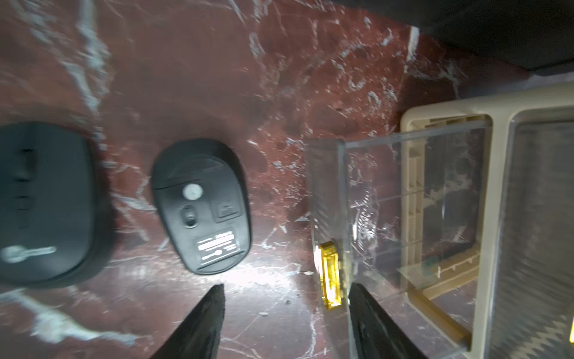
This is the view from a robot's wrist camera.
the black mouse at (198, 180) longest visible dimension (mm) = 93
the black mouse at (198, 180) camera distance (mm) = 130
